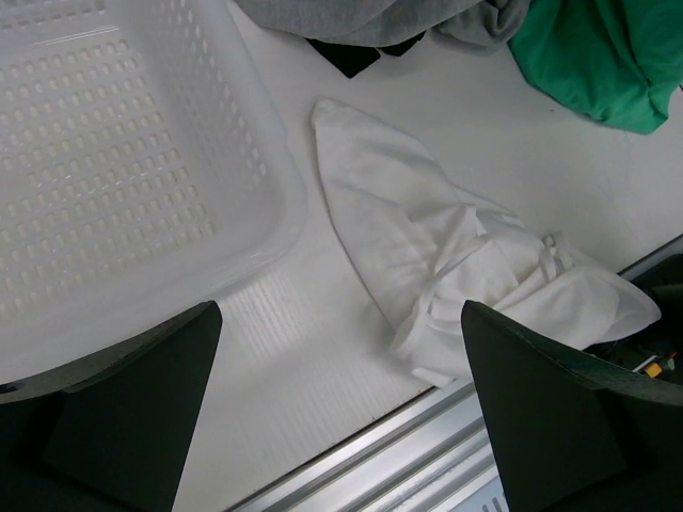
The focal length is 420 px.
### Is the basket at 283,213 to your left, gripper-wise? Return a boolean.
True

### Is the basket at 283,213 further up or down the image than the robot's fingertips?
Up.

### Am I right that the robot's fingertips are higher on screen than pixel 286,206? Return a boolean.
False.

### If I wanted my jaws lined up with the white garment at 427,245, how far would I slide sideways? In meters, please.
Right 0.068 m.

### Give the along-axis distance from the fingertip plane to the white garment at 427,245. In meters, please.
0.143 m.

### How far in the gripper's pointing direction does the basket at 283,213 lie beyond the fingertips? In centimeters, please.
8.7 cm.

